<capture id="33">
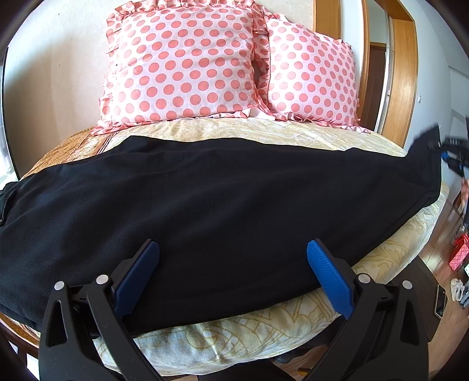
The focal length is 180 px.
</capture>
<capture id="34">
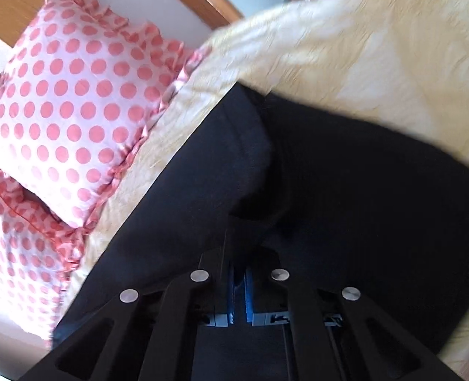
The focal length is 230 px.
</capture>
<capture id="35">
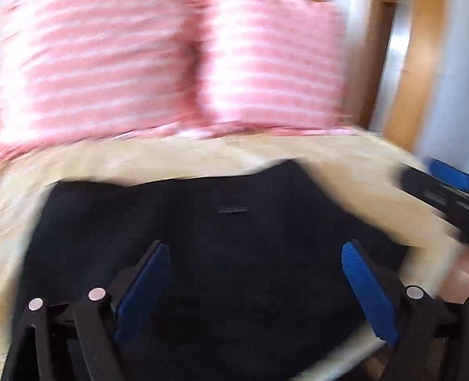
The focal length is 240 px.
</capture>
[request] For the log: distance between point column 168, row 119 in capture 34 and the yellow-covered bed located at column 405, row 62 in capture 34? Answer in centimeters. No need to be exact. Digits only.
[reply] 29
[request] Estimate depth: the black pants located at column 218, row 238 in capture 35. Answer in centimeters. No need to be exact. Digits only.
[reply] 23
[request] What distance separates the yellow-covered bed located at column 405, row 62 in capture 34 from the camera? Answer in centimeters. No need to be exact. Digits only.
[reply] 10
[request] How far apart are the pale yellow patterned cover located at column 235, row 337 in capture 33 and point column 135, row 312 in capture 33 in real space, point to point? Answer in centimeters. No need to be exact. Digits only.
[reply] 5
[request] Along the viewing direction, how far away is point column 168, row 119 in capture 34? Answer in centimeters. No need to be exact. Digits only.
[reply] 31
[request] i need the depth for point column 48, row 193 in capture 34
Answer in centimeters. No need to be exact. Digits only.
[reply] 32
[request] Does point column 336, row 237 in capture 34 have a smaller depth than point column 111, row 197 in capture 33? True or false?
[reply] True
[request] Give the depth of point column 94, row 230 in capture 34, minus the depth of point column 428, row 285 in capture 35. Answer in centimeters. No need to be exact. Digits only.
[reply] 15
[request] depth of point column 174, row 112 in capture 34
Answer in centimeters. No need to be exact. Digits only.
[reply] 30
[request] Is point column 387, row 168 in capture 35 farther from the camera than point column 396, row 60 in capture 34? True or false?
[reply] True
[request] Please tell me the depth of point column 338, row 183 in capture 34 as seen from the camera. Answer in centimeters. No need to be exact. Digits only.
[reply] 11
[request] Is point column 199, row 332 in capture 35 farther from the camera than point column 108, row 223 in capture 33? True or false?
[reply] True
